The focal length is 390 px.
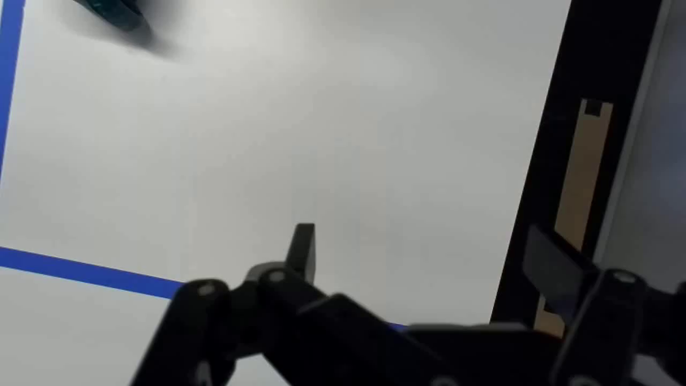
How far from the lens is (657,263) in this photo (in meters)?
1.080

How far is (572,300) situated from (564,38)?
471mm

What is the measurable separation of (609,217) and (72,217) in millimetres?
1491

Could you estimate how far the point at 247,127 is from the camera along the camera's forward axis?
461mm

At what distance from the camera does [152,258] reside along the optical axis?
0.476 metres

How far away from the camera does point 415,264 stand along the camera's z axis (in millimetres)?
484

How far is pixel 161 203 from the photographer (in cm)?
46.9

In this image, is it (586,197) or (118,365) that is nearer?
(118,365)

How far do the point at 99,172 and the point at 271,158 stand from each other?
0.203 m

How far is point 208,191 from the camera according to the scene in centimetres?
46.9

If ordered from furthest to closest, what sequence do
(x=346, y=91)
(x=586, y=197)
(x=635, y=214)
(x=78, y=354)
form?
(x=586, y=197) → (x=635, y=214) → (x=78, y=354) → (x=346, y=91)

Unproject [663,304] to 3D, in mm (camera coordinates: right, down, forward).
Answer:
(90, 31, 111)

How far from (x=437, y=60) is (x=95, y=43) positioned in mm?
391

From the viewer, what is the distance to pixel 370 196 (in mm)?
474

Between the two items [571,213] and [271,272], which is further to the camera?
[571,213]

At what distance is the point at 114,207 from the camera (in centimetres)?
46.8

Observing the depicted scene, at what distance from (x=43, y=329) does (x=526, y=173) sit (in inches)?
24.43

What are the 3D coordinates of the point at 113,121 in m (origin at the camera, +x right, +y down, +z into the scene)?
(-0.269, -0.085, 0.457)

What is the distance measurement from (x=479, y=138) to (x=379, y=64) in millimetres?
147

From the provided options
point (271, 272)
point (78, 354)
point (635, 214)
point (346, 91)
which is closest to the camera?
point (271, 272)

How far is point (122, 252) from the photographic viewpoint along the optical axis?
1.557 feet

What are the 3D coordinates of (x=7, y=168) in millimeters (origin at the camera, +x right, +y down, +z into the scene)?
(-395, -31, 460)

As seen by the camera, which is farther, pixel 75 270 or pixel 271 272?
pixel 75 270
